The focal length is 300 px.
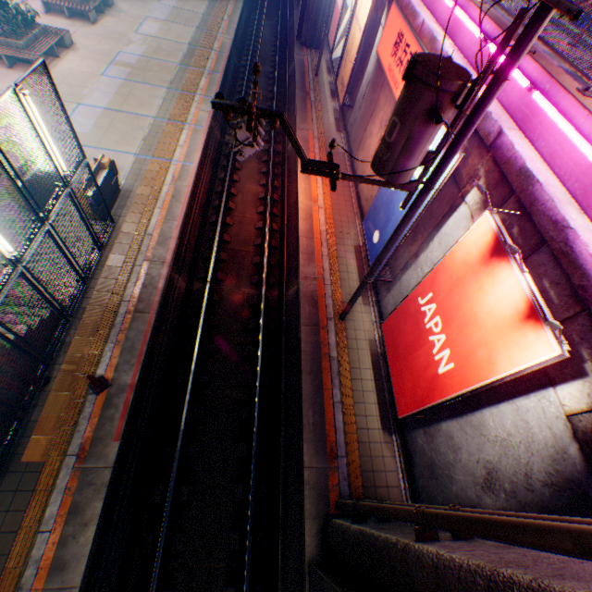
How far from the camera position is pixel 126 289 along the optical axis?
9.21 meters

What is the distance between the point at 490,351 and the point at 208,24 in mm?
28288

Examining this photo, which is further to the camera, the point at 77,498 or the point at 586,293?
the point at 77,498

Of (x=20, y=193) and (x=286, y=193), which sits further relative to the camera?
(x=286, y=193)

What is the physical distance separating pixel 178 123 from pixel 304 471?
15.7 metres

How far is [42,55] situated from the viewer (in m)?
14.2

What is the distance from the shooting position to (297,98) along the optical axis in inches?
711

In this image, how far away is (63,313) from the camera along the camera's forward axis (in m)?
7.90

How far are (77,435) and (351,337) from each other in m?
7.78

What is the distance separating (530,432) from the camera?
468cm

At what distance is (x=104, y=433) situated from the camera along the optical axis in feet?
23.4

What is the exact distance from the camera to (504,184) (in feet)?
18.2

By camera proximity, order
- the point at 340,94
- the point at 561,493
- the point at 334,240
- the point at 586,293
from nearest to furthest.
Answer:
the point at 586,293
the point at 561,493
the point at 334,240
the point at 340,94

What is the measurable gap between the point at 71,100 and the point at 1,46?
14.2 ft

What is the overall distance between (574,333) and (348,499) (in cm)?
550

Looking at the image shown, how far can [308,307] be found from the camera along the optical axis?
10.1m

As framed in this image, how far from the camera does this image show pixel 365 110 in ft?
44.9

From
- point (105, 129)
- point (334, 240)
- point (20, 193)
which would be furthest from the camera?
point (105, 129)

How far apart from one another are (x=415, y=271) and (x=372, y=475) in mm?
5590

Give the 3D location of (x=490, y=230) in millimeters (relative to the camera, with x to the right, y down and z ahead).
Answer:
(3276, -1097, 4980)

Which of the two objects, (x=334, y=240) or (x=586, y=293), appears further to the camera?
(x=334, y=240)

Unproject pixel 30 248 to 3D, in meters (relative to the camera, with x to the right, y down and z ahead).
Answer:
(-5.86, -1.05, 6.54)

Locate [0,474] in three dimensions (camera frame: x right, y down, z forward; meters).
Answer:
(-6.28, 3.78, 6.29)
